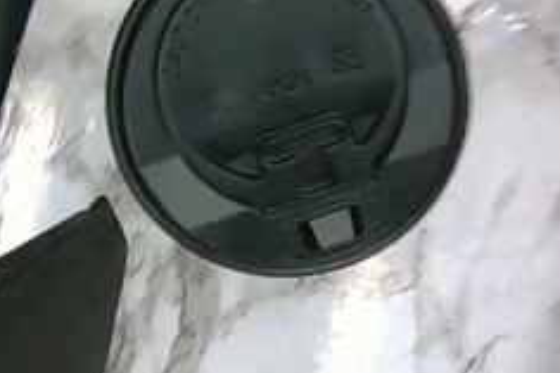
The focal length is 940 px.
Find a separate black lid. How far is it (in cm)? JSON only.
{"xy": [290, 65], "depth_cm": 22.1}
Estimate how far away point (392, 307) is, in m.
0.349
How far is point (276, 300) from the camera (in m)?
0.344
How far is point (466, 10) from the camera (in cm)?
34.3
